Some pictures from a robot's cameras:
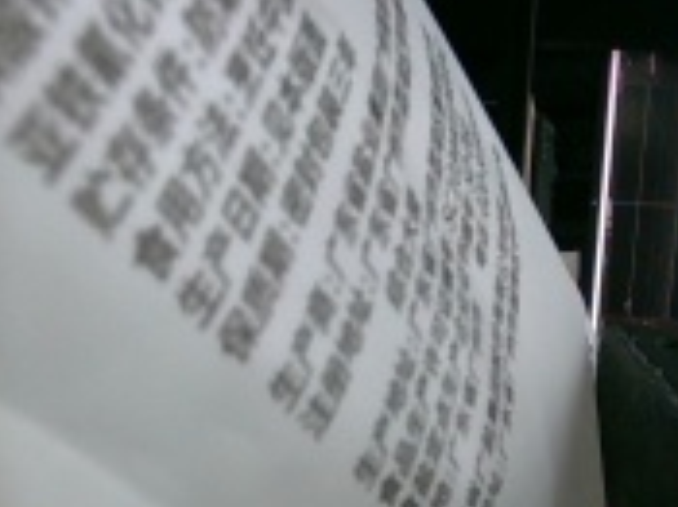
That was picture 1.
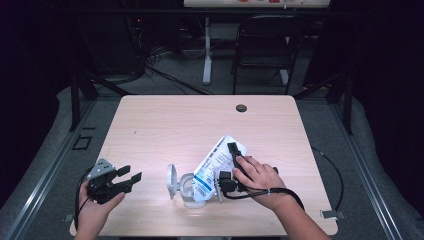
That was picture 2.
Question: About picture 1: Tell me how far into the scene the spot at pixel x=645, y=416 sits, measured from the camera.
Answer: 0.3 feet

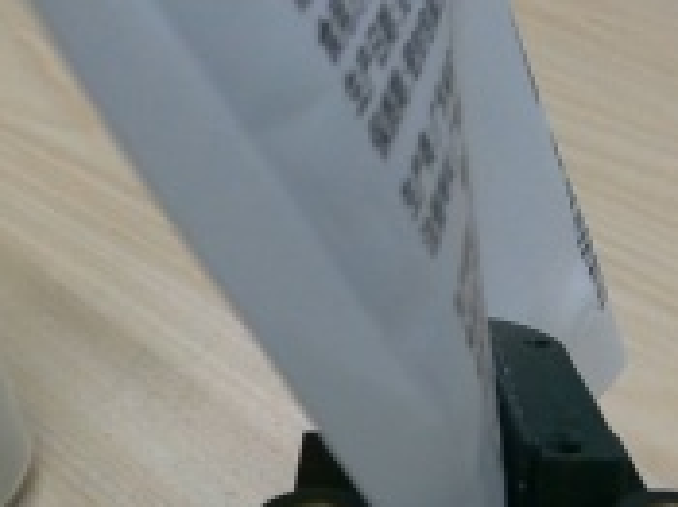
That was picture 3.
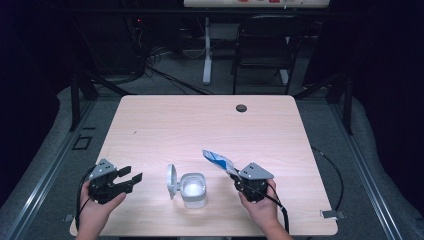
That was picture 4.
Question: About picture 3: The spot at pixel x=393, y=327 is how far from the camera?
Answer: 0.2 feet

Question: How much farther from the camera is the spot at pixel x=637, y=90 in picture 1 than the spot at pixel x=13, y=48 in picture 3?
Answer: 5.0 feet

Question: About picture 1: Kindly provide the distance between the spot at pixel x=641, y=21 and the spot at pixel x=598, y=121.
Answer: 0.9 feet

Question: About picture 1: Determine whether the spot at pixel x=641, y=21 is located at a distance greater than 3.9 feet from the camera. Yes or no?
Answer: yes

